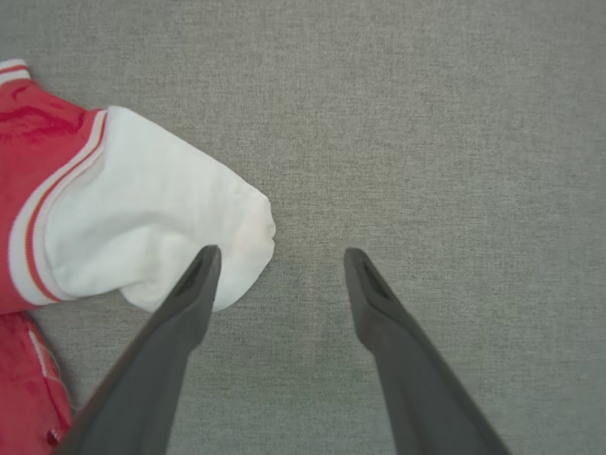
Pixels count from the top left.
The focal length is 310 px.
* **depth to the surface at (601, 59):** 19.4 centimeters.
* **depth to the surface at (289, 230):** 16.2 centimeters.
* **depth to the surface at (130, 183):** 11.7 centimeters.
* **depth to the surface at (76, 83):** 15.5 centimeters.
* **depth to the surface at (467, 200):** 17.4 centimeters.
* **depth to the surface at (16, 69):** 14.4 centimeters.
